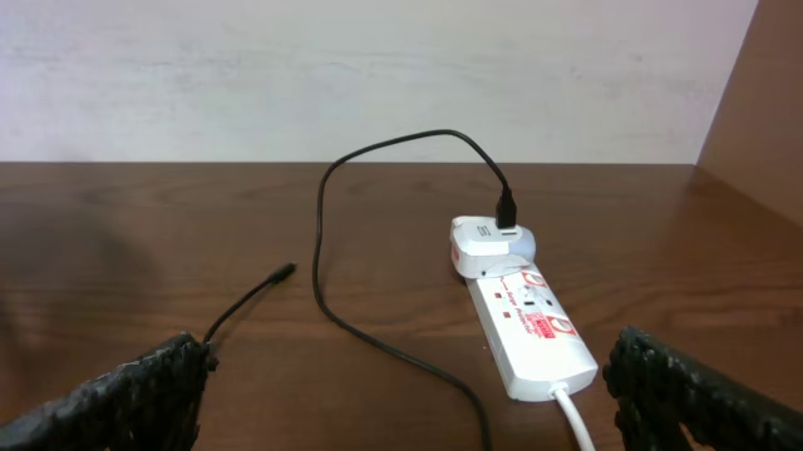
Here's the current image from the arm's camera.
Q: From this photo, how wide is the power strip?
A: Around 6.4cm
